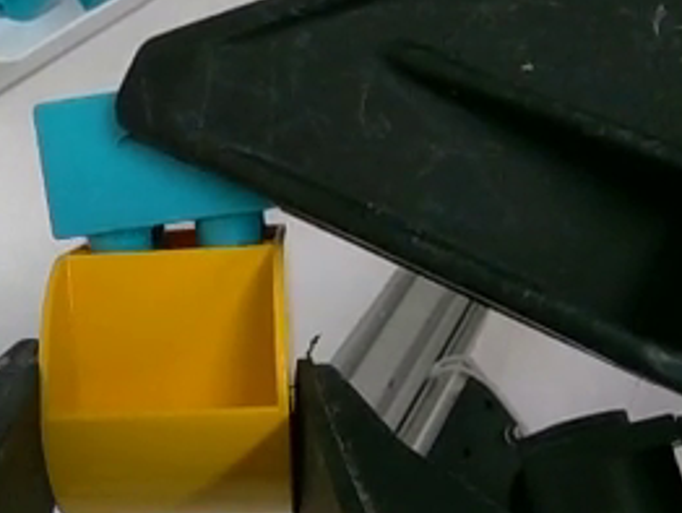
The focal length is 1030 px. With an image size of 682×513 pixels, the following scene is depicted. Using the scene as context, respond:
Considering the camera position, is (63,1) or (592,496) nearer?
(592,496)

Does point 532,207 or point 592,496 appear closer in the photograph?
point 532,207

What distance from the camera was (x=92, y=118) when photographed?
0.443 feet

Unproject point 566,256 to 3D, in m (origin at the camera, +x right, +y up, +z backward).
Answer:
(0.027, 0.000, -0.128)

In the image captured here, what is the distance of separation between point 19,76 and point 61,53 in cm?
3.4

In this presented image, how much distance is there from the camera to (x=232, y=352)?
0.14 metres

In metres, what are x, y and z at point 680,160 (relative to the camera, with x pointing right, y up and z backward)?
(0.039, 0.011, -0.123)

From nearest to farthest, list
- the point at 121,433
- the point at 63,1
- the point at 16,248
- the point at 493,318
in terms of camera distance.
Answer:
the point at 121,433, the point at 16,248, the point at 63,1, the point at 493,318

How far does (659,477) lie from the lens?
0.43 metres

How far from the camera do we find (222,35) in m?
0.13

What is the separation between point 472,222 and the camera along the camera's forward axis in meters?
0.13

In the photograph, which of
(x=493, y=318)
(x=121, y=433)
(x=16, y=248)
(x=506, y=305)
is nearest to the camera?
(x=121, y=433)

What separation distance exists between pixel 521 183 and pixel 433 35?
21 millimetres

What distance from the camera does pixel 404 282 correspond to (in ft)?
2.02

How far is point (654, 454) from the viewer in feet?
1.43

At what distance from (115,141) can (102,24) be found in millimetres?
385

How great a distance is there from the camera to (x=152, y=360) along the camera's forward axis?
13.6 centimetres

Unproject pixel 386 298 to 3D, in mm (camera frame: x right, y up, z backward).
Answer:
(25, -24, -595)

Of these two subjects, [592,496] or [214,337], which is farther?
[592,496]

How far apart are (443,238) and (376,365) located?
45.3cm

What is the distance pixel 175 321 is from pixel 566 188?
53 millimetres

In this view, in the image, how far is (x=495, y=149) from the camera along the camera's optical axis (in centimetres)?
13.0
